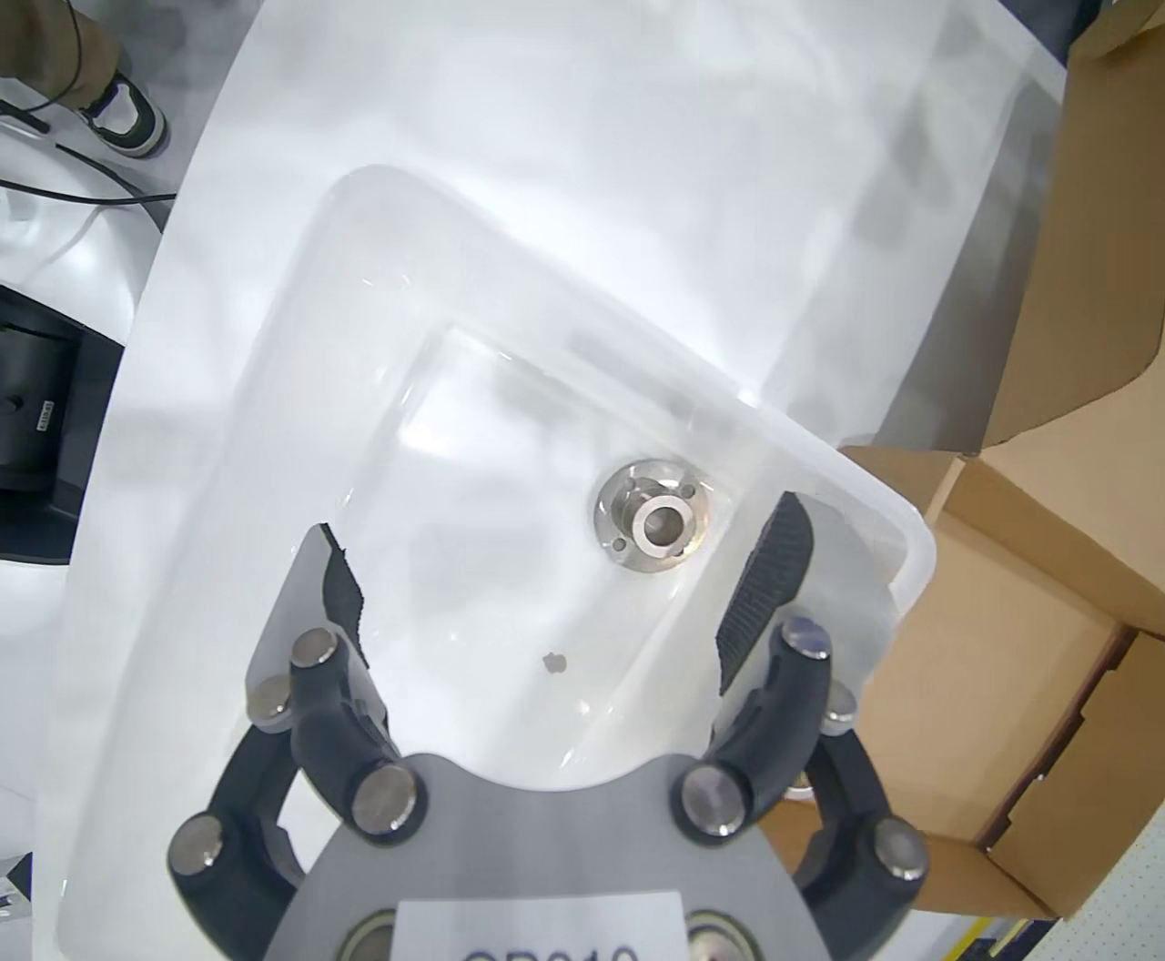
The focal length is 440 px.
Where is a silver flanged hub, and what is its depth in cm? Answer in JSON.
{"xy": [653, 505], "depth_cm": 22.4}
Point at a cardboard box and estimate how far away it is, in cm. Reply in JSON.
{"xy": [1013, 722], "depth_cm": 28.6}
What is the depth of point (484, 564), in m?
0.226
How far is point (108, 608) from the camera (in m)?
0.209
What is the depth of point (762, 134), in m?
0.197
